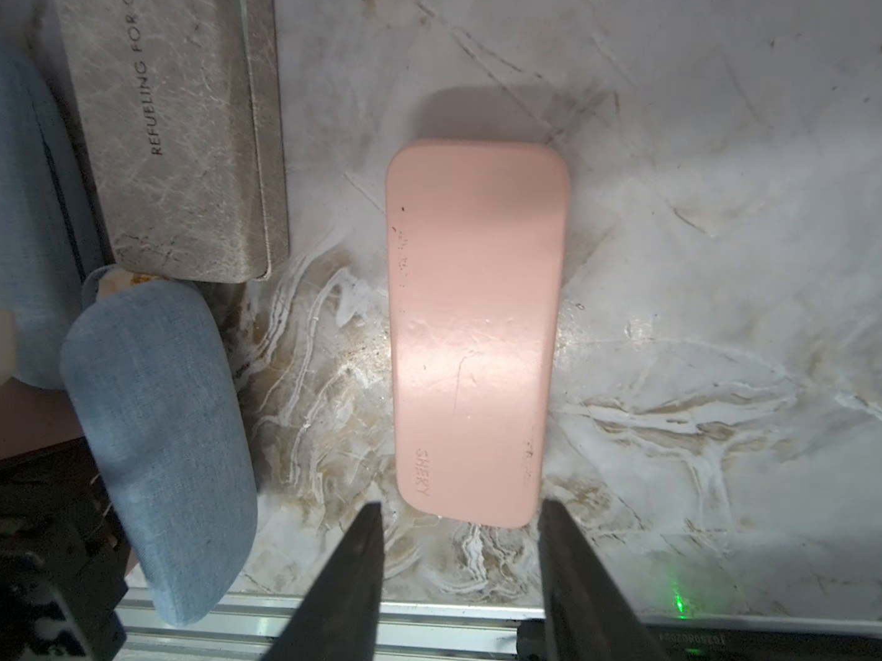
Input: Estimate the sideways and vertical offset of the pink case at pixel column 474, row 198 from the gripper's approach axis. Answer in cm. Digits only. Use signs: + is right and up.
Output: 0.3, 4.7
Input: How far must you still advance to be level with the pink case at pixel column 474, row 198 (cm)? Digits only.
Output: 8.7
